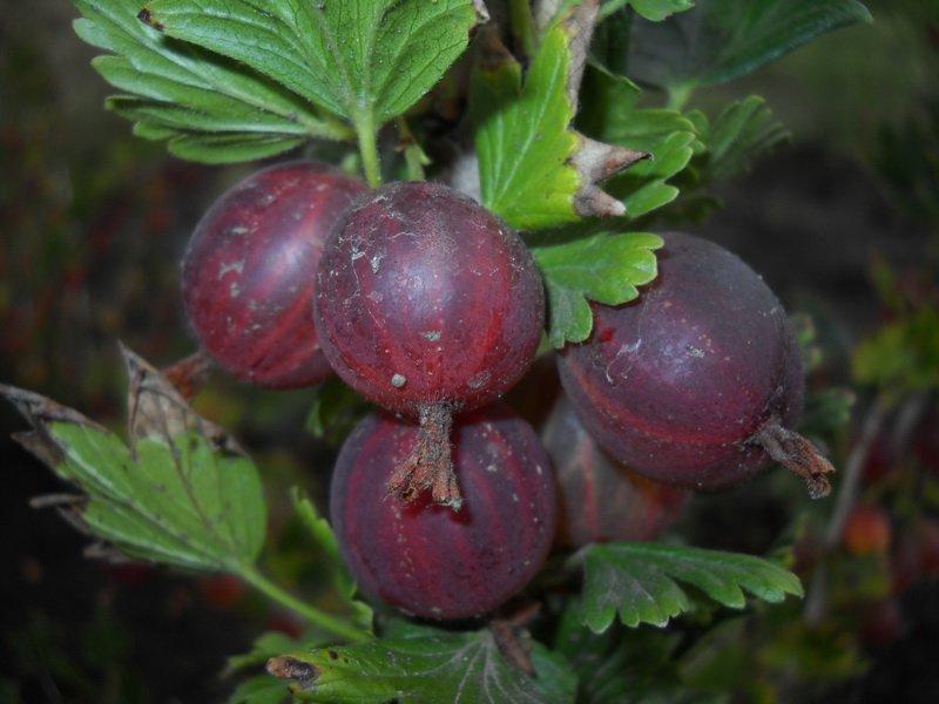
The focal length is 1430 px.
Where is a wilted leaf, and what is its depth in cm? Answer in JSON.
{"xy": [662, 576], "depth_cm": 12.5}
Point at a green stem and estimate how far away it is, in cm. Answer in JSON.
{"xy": [302, 607], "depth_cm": 14.7}
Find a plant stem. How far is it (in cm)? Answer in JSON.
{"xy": [843, 512], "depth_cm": 22.5}
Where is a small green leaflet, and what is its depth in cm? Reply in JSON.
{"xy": [540, 133], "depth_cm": 11.9}
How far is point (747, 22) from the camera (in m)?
0.138
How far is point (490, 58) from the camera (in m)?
0.123
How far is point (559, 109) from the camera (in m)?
0.117
